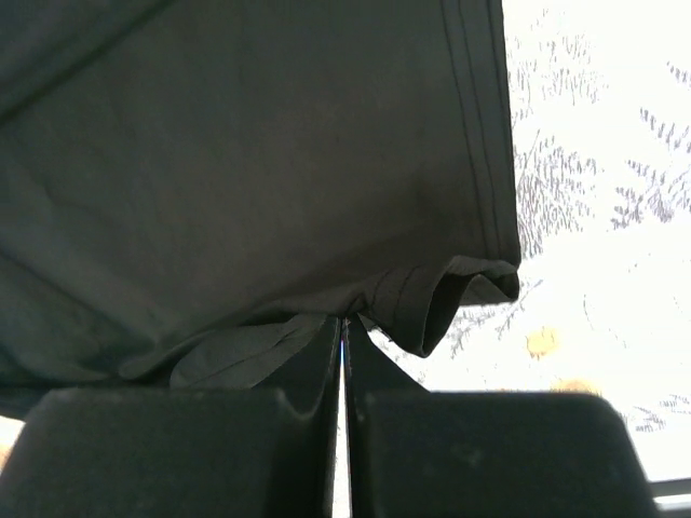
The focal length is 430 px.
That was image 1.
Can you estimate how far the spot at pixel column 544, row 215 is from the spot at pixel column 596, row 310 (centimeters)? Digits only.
5.7
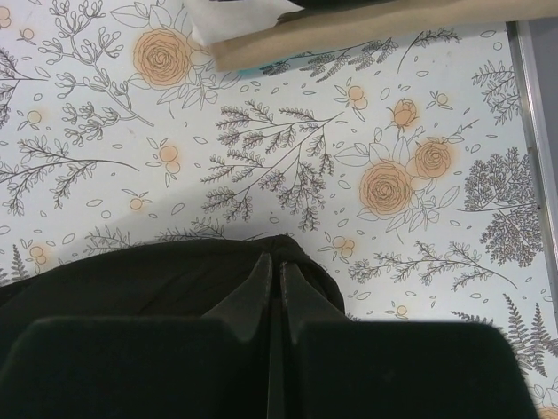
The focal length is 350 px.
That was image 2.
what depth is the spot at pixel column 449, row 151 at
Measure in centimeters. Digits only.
25.4
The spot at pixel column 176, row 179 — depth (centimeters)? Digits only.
24.5
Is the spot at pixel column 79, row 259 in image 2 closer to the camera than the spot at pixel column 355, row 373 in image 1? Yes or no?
No
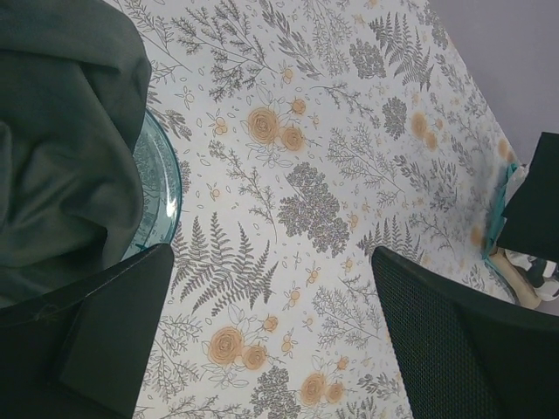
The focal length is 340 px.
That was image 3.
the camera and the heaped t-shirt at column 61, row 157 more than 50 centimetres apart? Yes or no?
No
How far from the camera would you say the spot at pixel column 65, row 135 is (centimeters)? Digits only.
20.3
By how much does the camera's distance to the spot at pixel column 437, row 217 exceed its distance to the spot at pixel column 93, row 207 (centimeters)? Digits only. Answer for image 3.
34.4
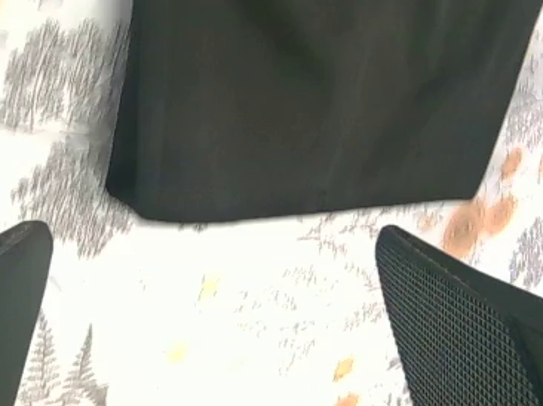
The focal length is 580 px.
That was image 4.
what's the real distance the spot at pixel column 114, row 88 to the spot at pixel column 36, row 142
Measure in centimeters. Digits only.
3.4
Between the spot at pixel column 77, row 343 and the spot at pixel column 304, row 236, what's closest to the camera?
spot at pixel column 77, row 343
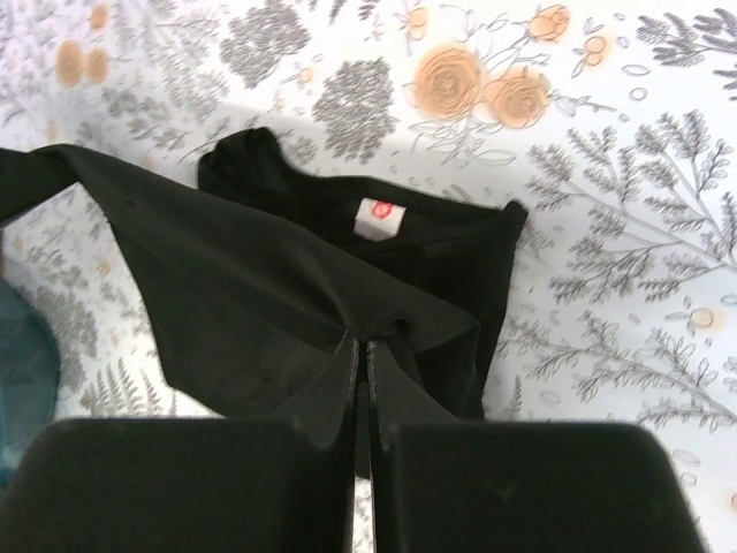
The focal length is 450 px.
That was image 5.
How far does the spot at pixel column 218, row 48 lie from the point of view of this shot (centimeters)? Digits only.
32.4
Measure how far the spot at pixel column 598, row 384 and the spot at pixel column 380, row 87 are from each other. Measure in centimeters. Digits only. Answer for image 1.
18.8
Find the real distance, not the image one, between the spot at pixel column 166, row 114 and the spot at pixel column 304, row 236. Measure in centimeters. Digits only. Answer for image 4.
12.7
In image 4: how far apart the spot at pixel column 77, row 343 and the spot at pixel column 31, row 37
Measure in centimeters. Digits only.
12.5
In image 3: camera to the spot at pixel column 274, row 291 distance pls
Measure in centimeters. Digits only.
38.7
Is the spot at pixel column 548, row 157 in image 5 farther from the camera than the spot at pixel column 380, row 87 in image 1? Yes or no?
Yes
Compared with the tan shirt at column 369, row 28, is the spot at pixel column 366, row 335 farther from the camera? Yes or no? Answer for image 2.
No
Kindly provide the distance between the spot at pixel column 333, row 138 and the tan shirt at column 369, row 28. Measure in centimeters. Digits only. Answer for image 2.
7.2
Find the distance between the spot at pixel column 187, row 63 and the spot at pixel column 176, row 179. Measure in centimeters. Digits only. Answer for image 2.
8.0
